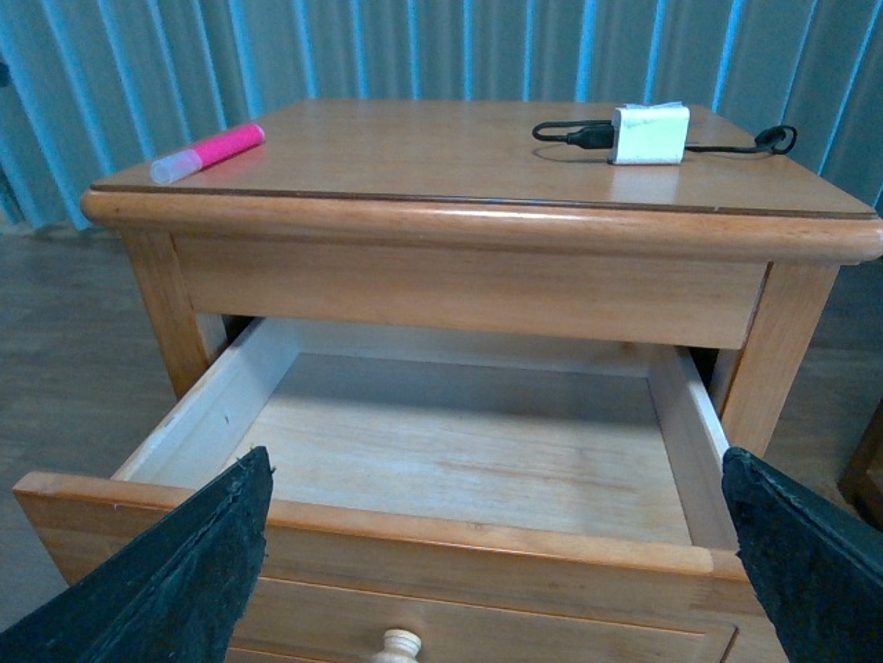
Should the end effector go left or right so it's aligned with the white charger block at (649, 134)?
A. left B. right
B
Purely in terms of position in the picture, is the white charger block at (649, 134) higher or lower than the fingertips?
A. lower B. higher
B
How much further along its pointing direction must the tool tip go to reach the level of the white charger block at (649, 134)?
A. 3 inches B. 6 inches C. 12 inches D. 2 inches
C
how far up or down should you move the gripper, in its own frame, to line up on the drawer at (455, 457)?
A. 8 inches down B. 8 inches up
A
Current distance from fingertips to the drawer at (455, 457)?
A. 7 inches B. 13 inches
B
